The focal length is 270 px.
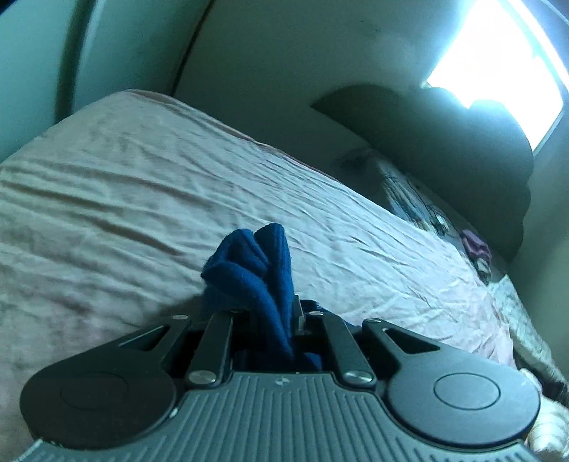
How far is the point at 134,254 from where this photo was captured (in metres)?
0.256

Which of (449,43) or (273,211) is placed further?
(449,43)

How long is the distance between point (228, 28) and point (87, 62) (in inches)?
32.56

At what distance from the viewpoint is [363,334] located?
88 mm

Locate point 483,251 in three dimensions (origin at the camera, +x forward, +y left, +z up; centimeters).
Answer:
(104.8, -101.4, -6.6)

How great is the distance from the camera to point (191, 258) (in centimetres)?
29.4

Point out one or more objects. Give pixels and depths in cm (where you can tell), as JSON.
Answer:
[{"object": "blue sweater", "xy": [256, 270]}, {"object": "bed", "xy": [125, 199], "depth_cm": 29.1}]

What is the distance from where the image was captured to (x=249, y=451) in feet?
0.126

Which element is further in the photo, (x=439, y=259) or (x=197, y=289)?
(x=439, y=259)

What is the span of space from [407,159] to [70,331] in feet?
5.270

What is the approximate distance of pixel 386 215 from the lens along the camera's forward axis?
679 mm

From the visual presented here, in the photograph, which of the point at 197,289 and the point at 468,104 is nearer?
the point at 197,289

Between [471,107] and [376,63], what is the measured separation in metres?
0.625

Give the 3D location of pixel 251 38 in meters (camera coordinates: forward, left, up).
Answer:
(1.071, 0.160, 1.030)

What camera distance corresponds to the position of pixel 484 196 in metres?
1.400

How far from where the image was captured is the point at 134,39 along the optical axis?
2.170 ft

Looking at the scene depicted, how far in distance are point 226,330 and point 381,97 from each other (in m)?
1.454

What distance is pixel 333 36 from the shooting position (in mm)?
1022
